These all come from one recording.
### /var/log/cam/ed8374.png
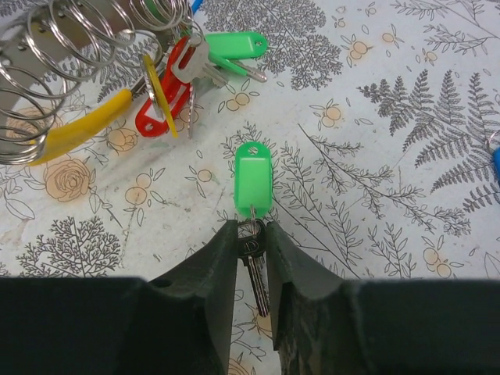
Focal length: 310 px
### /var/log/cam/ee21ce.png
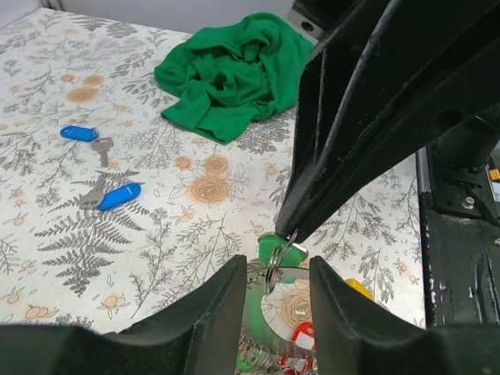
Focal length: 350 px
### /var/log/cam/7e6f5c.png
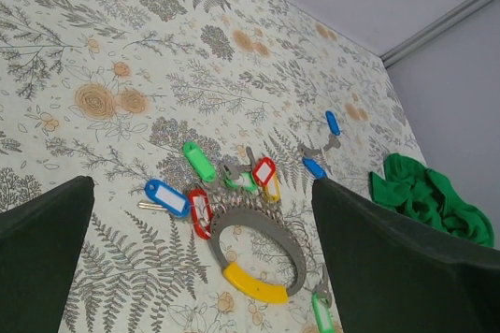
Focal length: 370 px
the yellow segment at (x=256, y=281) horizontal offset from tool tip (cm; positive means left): -4.9
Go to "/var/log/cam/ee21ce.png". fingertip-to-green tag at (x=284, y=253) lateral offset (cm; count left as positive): -0.4
